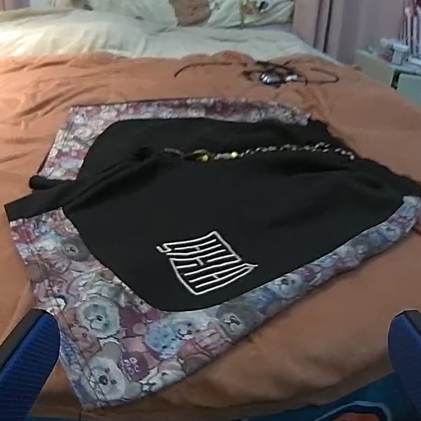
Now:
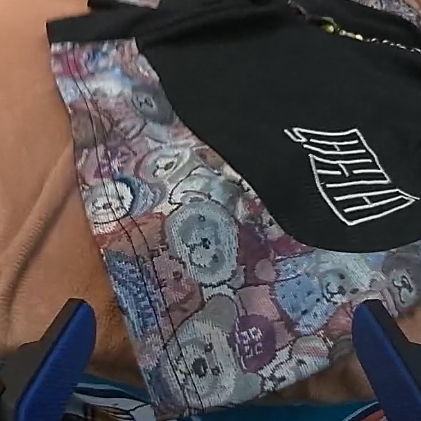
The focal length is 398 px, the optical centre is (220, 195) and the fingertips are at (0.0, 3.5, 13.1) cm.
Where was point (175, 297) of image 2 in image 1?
[84, 345]
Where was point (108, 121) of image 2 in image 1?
[48, 265]
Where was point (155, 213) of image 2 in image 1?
[72, 307]
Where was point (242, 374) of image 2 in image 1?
[129, 383]
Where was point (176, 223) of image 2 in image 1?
[81, 310]
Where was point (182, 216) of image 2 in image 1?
[84, 306]
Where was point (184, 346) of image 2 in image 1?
[93, 369]
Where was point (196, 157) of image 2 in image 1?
[98, 275]
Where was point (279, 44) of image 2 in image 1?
[162, 183]
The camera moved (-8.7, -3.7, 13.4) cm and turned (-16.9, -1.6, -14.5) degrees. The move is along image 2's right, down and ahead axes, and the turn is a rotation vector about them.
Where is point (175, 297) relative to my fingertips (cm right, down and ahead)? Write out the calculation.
In image 1: (84, 345)
Lens distortion: too large to triangulate
Estimated depth ≈ 14.7 cm
Right of the camera = (x - centre x) * depth / focal length = (175 - 220) * 14.7 / 398 = -1.7 cm
Down from the camera = (y - centre y) * depth / focal length = (297 - 195) * 14.7 / 398 = 3.8 cm
Offset = (right, down, depth) - fingertips = (-1.7, 3.8, 14.7) - (0.0, 3.5, 13.1) = (-1.7, 0.3, 1.6) cm
Between the fingers? no
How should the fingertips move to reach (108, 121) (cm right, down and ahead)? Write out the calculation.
In image 1: (48, 265)
Lens distortion: too large to triangulate
Estimated depth ≈ 21.2 cm
Right of the camera ≈ -6.2 cm
Down from the camera ≈ -4.1 cm
Offset = (right, down, depth) - fingertips = (-6.2, -4.1, 21.2) - (0.0, 3.5, 13.1) = (-6.2, -7.6, 8.1) cm
Between the fingers? no
